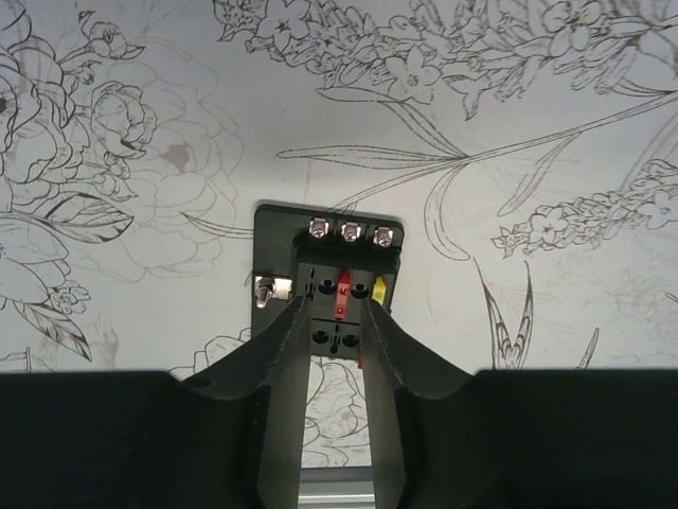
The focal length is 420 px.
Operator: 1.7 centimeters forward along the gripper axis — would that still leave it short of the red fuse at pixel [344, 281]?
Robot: yes
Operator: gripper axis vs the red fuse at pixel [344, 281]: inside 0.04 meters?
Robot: yes
